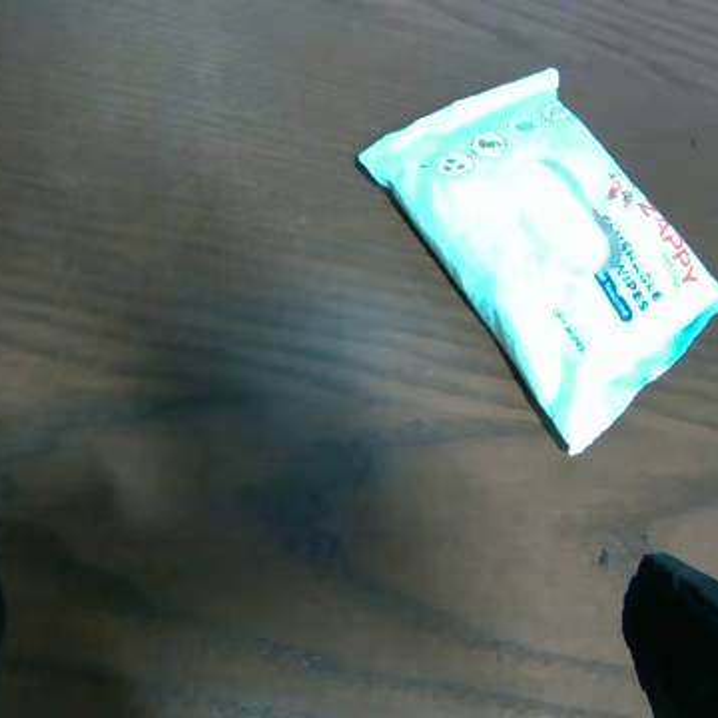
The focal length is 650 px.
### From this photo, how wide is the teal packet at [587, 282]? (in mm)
Width-wise, the teal packet at [587, 282] comes in at 64 mm.

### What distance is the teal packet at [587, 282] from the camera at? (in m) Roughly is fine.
In this image, the depth of the teal packet at [587, 282] is roughly 0.20 m.

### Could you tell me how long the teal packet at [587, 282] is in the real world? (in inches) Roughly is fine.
In real life, the teal packet at [587, 282] is about 5 in long.

